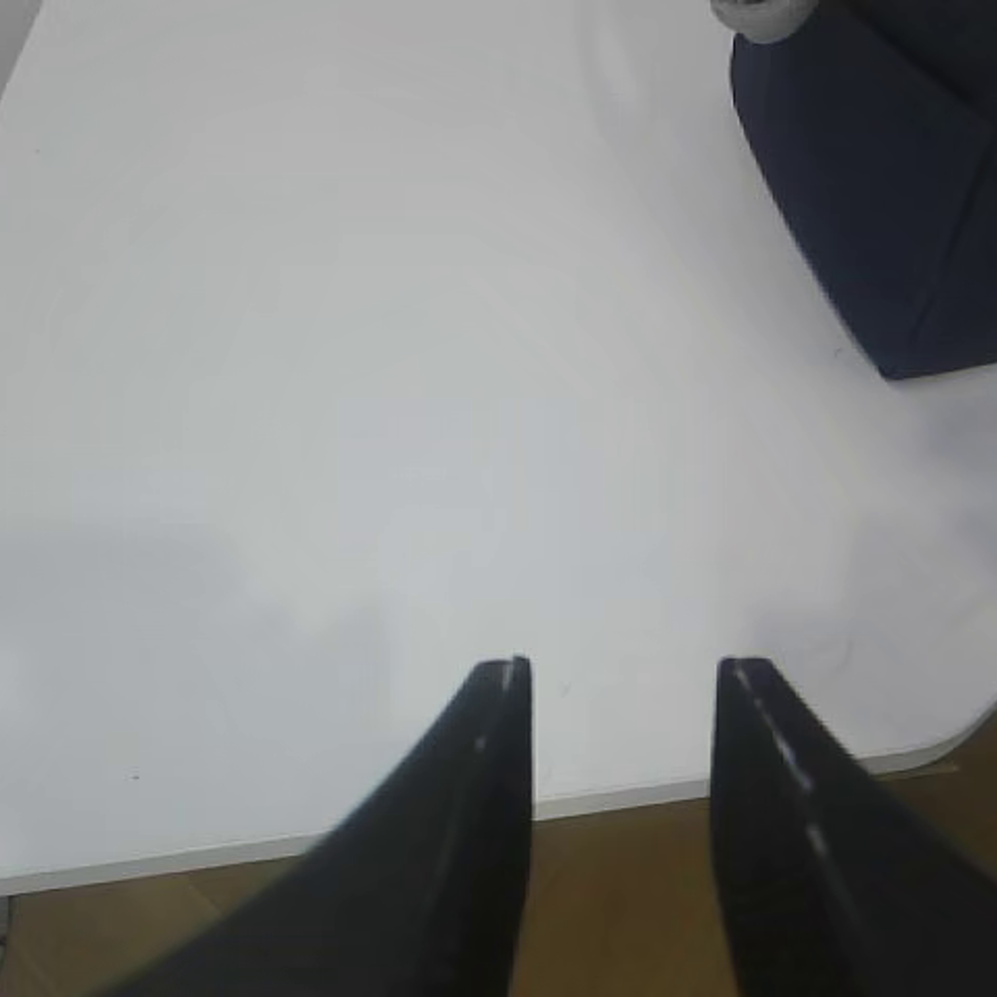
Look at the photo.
### I'm the arm. In my wrist camera, how far is the bag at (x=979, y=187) above or below where I'm pointing, in m? Tell me briefly.
Around 0.039 metres up, I think.

### Where's the bag relative to the claw, left or right? Tell me briefly.
From what I can see, right.

### distance from camera to the bag, in m? Tell me briefly.
Roughly 0.342 metres.

